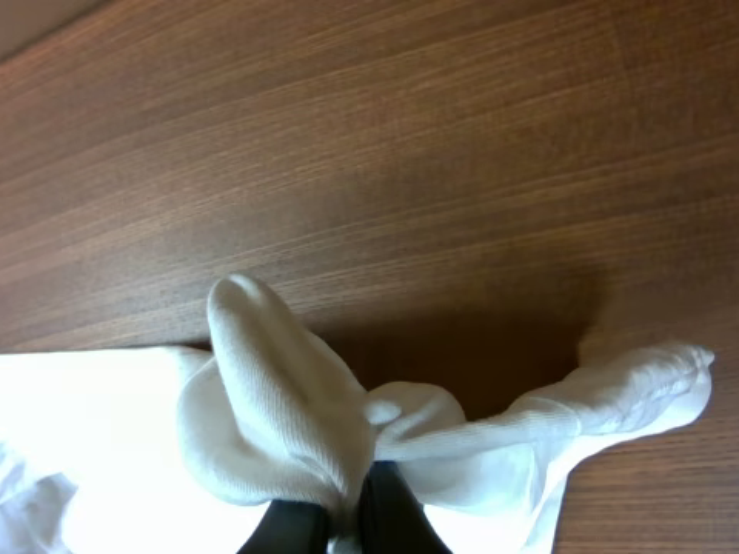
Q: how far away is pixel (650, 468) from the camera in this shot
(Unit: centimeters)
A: The range from the camera to pixel (650, 468) is 26.3 centimeters.
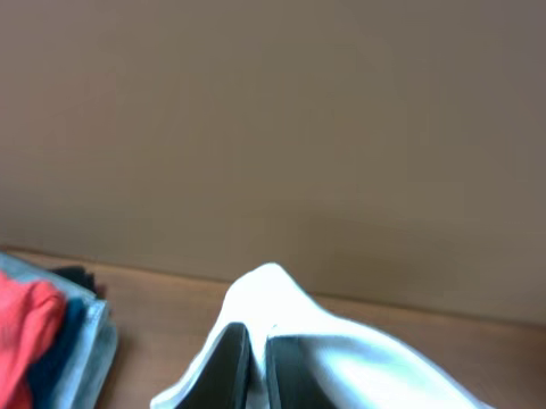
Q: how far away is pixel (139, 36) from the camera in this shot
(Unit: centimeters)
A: The range from the camera to pixel (139, 36) is 34.5 centimeters.
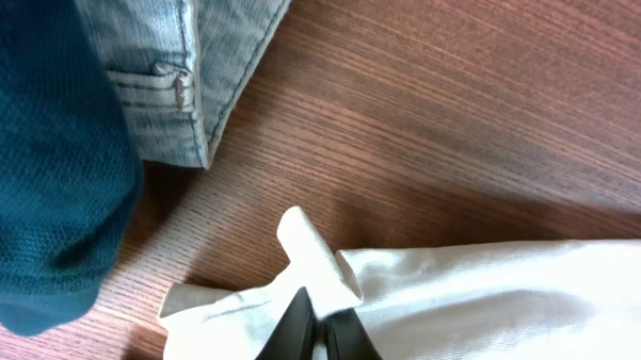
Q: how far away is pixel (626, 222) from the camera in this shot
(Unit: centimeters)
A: The range from the camera to pixel (626, 222) is 15.4 centimeters.
